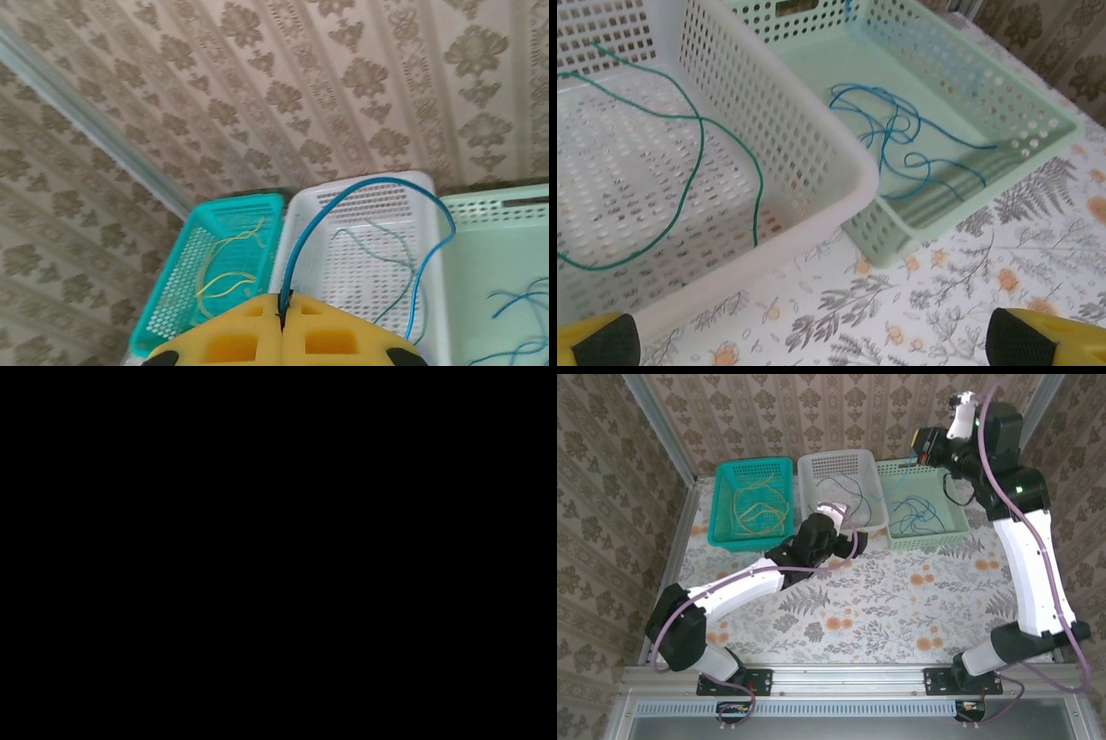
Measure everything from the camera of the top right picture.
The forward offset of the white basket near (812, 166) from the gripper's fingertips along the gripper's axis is 0.222 m.
